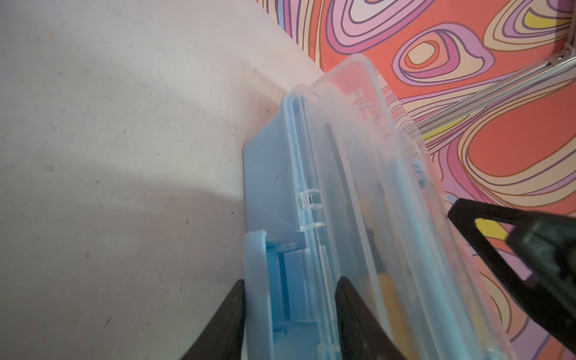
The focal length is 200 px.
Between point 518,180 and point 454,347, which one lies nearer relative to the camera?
point 454,347

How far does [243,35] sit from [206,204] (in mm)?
233

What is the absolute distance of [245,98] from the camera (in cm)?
22.9

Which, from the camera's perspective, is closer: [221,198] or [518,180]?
[221,198]

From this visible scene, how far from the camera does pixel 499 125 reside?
1.875 ft

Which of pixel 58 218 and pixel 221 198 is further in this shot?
pixel 221 198

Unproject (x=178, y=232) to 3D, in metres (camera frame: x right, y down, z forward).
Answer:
(-0.074, 0.034, 0.133)

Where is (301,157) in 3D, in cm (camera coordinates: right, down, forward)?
(0.8, -1.2, 13.4)

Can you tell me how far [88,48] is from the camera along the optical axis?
13.3 cm

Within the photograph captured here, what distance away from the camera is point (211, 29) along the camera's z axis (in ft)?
0.752

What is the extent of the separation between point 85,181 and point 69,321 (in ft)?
0.206

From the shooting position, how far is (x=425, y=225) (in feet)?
0.327

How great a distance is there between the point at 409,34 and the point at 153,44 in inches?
20.51

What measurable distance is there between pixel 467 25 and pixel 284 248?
630 mm

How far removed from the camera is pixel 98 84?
129mm

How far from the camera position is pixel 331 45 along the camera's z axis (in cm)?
45.6

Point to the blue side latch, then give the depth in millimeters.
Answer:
(253, 280), 86 millimeters

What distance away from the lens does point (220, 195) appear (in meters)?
0.165
